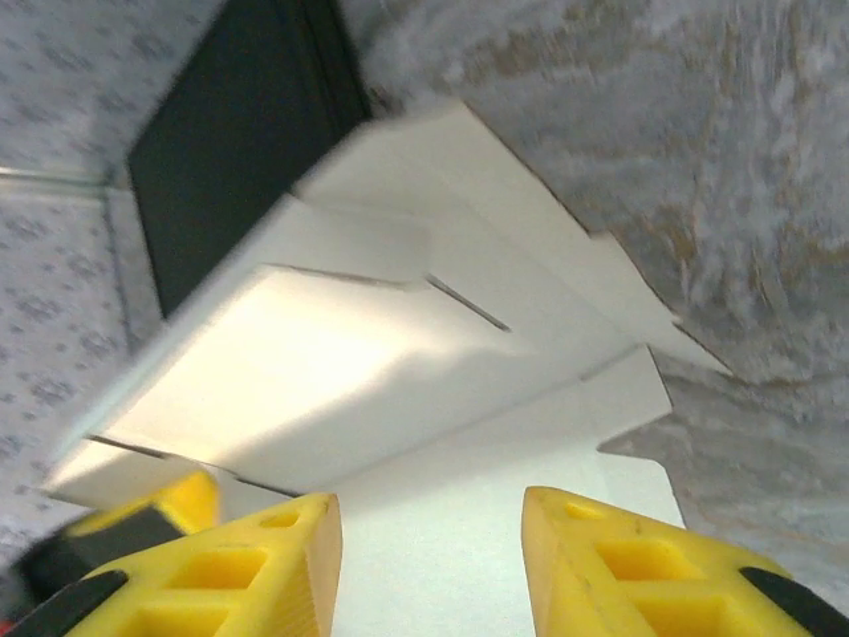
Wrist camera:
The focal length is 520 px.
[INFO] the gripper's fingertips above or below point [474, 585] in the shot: Above
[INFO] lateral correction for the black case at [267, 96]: Left
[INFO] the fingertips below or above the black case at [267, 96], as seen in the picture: Below
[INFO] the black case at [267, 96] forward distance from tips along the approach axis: 13 inches
